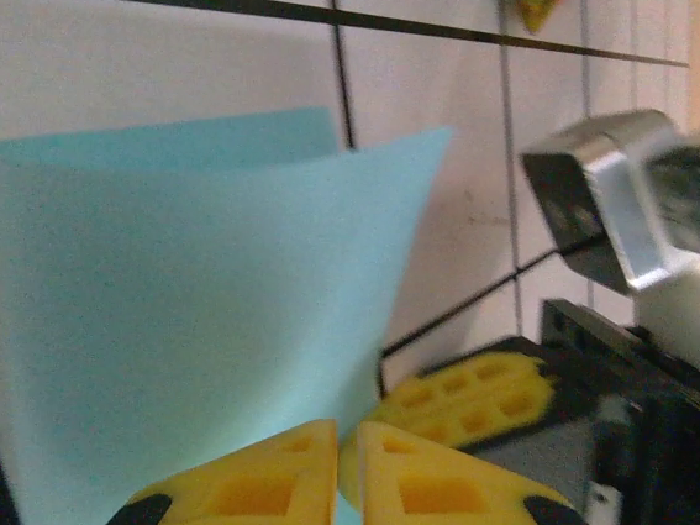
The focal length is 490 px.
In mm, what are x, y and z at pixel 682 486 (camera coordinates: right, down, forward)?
(82, 55, 121)

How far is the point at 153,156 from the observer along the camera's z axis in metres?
0.098

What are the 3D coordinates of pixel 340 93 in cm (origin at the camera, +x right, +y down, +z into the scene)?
(-0.3, -4.7, 13.5)

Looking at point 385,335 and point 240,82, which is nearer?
point 240,82

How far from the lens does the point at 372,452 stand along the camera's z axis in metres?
0.076

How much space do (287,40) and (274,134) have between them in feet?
0.078

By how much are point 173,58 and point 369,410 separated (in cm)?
11.2

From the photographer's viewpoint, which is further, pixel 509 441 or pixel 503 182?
pixel 503 182

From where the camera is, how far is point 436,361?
180mm

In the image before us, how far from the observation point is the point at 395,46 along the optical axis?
0.152 metres

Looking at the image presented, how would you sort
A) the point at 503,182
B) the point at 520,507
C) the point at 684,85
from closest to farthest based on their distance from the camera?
the point at 520,507 < the point at 503,182 < the point at 684,85

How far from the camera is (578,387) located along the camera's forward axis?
125mm

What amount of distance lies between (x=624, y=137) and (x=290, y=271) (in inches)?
3.32

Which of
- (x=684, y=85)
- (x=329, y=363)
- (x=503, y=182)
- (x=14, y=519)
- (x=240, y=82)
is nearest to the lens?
(x=14, y=519)

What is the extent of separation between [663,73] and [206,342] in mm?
456

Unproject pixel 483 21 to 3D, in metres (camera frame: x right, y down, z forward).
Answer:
(0.051, -0.093, 0.189)

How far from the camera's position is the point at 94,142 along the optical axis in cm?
8.9

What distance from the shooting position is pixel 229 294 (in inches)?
4.44

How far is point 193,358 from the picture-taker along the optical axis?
0.351ft

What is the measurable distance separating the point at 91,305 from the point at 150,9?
0.194 ft

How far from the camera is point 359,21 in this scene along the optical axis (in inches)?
5.48

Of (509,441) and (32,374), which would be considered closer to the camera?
(32,374)

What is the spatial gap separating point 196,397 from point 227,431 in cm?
1.3
